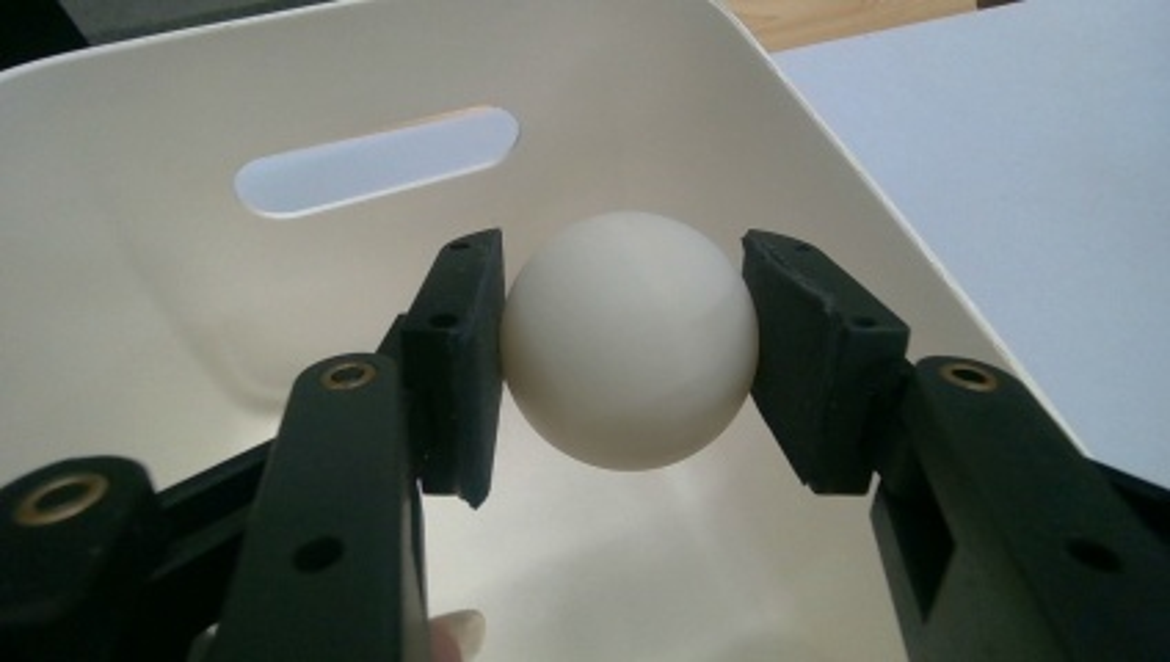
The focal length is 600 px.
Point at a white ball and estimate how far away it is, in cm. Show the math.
Location: (627, 335)
Endpoints: (629, 213), (629, 467)
Apparent size = 467 - 213 = 254 px
Actual size ~ 4.4 cm
Depth = focal length * actual size / apparent size = 600 * 4.4 / 254 = 10.4 cm
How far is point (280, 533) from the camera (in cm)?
5.3
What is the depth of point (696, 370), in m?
0.097
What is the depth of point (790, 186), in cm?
13.9
